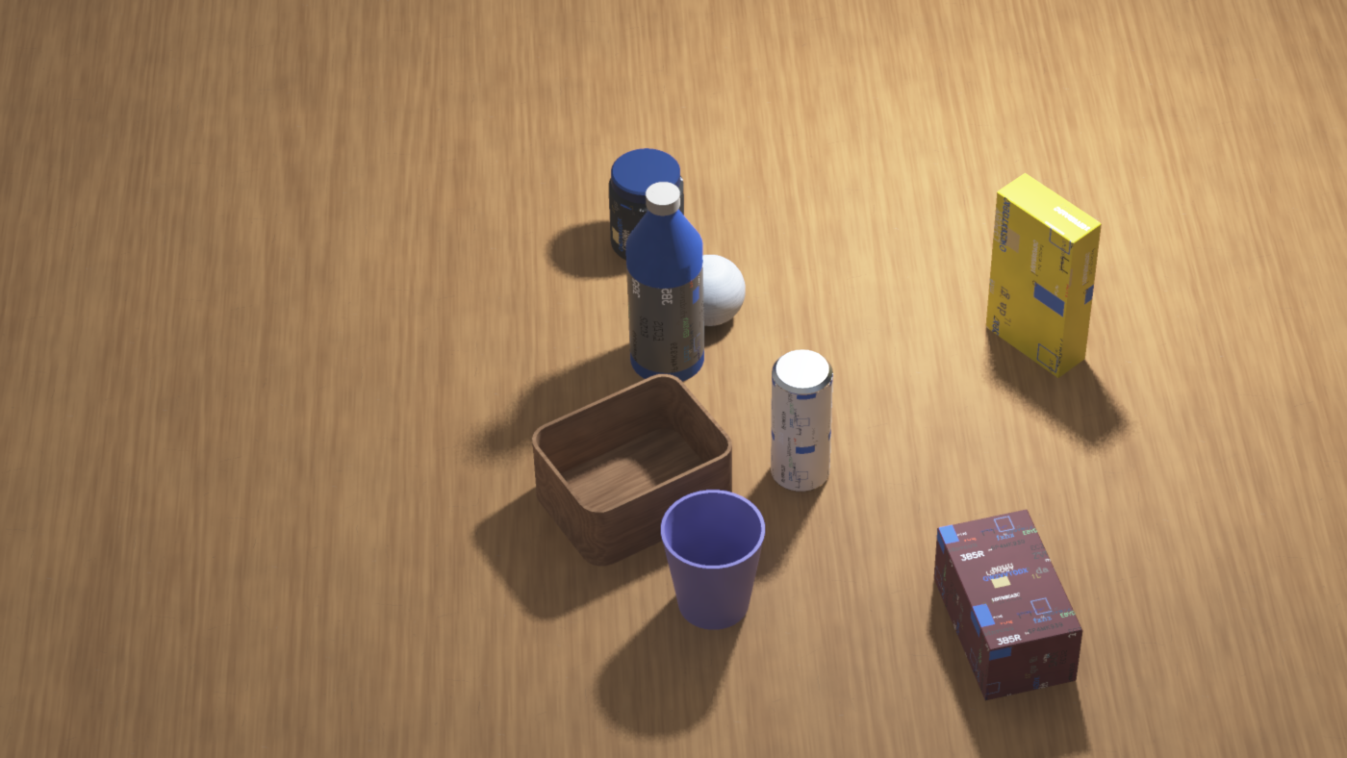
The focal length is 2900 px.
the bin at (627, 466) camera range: 261 cm
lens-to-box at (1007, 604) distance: 240 cm
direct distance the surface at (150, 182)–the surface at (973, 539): 95 cm
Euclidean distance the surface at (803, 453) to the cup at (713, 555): 13 cm
